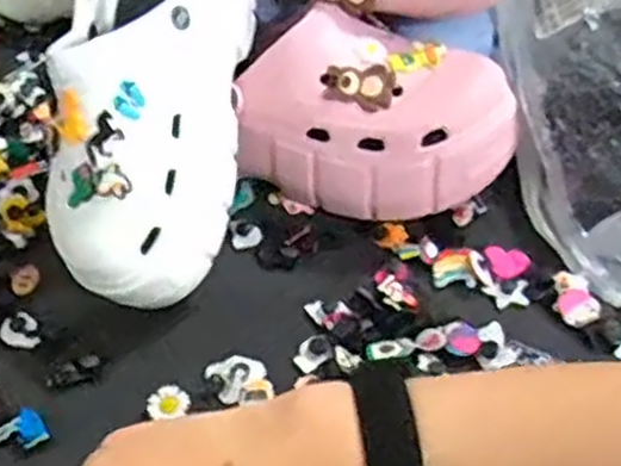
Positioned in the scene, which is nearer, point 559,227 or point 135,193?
point 135,193

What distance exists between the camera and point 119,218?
48.6 cm

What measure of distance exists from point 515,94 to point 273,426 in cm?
32.7

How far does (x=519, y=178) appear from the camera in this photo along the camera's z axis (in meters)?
0.586

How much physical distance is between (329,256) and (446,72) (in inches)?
5.58

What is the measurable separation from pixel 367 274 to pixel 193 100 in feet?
0.513

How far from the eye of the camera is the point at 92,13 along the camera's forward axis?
1.824 feet

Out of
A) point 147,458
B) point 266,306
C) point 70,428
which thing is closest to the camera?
point 147,458

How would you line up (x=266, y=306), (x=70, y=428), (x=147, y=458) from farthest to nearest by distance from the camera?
(x=266, y=306), (x=70, y=428), (x=147, y=458)

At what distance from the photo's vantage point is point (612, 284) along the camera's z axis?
1.735ft

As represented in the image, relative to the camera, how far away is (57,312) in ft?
1.766

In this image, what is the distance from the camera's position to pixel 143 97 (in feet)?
1.620

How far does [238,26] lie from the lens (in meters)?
0.563

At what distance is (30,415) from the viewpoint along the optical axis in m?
0.484

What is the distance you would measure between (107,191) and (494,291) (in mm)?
246

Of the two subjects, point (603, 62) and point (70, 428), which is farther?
point (603, 62)

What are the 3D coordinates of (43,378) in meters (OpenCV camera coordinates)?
(-0.160, 0.087, 0.504)

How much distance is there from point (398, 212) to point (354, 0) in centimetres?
14.4

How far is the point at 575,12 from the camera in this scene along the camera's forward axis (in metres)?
0.599

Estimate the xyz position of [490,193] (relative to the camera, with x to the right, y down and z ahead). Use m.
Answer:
(0.124, -0.027, 0.594)

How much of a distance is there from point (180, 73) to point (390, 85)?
13.3cm

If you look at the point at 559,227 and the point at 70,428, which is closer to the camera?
the point at 70,428

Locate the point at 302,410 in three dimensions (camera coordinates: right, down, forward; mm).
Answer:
(-3, 71, 340)
